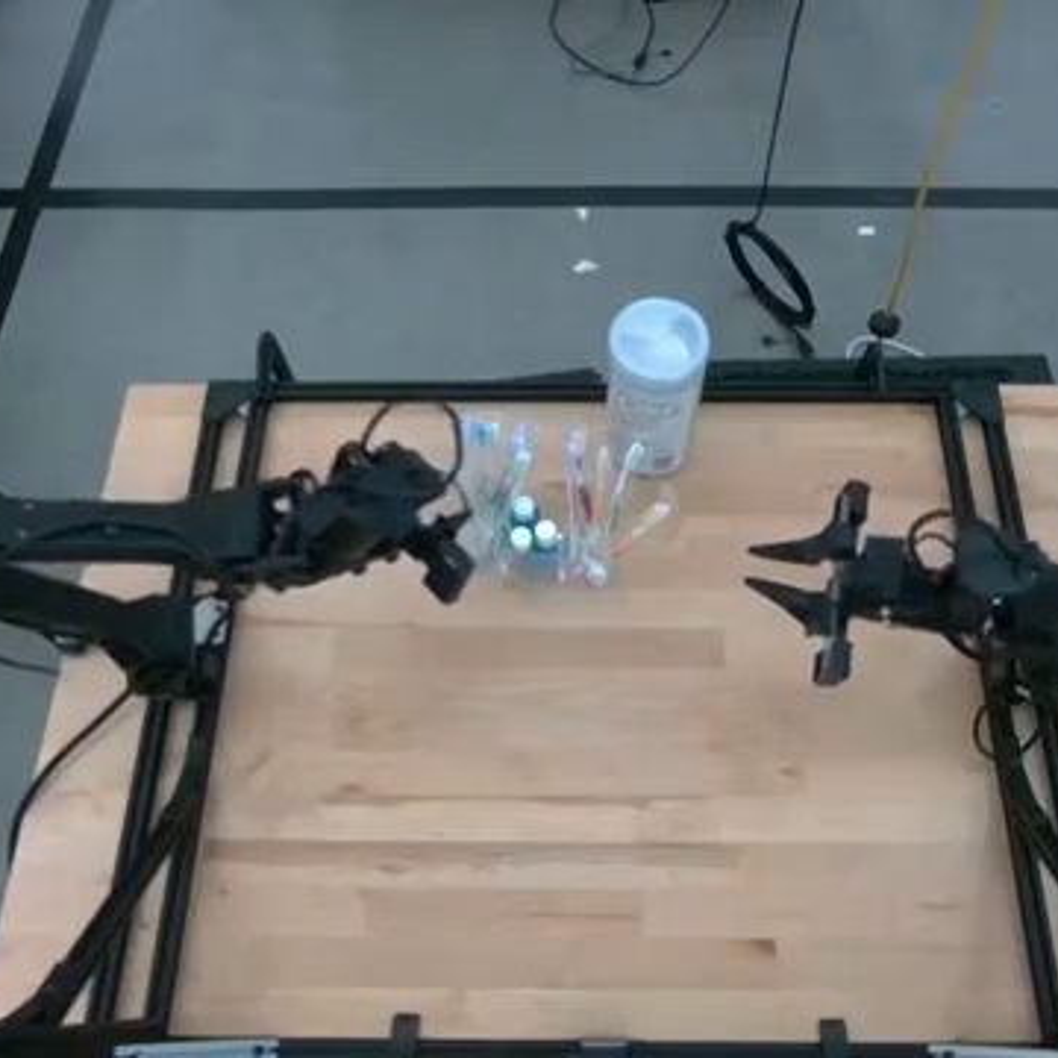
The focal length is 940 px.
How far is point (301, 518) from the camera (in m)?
0.763
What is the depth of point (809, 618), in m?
0.818
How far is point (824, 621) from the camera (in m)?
0.780
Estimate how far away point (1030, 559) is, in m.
0.741
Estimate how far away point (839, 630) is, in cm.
80.0
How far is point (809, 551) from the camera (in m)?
0.816
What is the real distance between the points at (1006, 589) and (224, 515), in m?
0.616
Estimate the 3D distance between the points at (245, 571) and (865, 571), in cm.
51.1
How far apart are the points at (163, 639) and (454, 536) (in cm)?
29.7
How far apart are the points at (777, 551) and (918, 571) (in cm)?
12.0
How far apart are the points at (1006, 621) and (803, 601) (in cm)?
17.1
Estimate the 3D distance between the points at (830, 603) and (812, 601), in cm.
1.6
